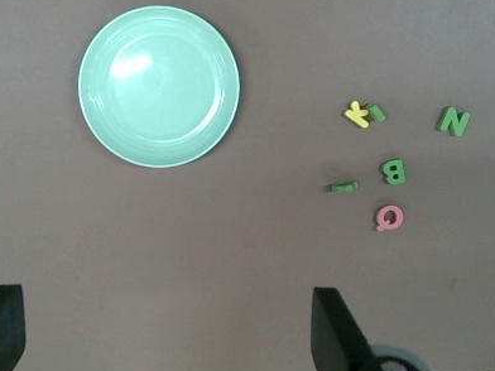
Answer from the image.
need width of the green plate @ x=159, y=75 0.199 meters
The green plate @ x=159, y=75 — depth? 0.624 meters
